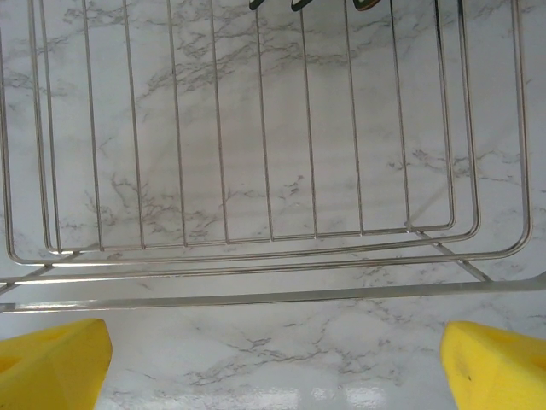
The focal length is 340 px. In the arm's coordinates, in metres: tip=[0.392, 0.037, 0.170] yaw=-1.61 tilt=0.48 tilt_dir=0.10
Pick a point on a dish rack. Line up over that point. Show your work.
Dish rack: at (316, 248)
Going straight down, the gripper lands at: (283, 298)
Error right in the picture ≈ 0.018 m
Error up in the picture ≈ 0.014 m
Picture right, in the arm's axes = (cos(yaw), sin(yaw)) = (cos(-1.61), sin(-1.61)) = (-0.039, -0.999)
Picture up, in the arm's axes = (-sin(yaw), cos(yaw)) = (0.999, -0.039)
Move = error right × picture right + error up × picture up = 0.018 × (-0.039, -0.999) + 0.014 × (0.999, -0.039) = (0.013, -0.019) m
New position = tip + move = (0.392, 0.037) + (0.013, -0.019) = (0.405, 0.018) m
Distance to move = √(0.013² + (-0.019)²) = 0.023 m
Lined up before the move (within 0.02 m)? 0.023 ≥ 0.02, so no
